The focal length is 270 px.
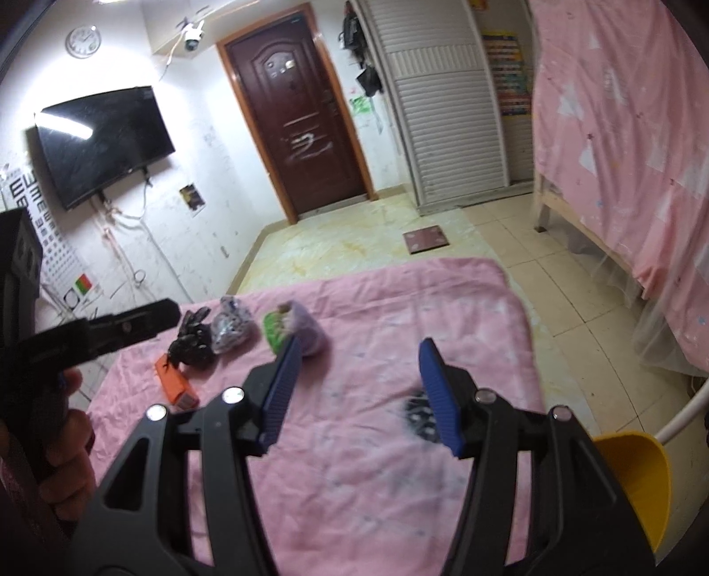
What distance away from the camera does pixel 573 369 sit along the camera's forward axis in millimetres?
757

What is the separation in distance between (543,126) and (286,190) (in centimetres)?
225.3

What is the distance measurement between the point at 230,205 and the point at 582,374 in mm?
2619

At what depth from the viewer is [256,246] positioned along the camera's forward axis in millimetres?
2444

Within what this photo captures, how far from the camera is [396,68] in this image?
1355mm

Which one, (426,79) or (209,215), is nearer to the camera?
(426,79)

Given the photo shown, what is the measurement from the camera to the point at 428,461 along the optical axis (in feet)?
0.439

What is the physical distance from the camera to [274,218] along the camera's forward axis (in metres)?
2.662

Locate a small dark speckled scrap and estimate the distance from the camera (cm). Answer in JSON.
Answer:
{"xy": [418, 414], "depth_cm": 16.3}

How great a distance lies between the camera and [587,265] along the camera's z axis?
1.054 metres

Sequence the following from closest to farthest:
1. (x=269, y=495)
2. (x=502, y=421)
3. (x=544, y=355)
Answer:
(x=502, y=421)
(x=269, y=495)
(x=544, y=355)

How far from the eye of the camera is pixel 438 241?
65.95 inches

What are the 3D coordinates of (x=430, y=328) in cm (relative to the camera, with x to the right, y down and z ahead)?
(5.8, 4.0, 21.5)

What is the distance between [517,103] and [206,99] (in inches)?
104.76

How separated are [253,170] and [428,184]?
1.633 m

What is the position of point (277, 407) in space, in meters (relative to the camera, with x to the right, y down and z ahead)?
(-0.027, 0.042, 0.080)

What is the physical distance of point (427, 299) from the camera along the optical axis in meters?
0.239

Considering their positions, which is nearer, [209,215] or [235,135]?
[209,215]

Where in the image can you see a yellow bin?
(638, 478)
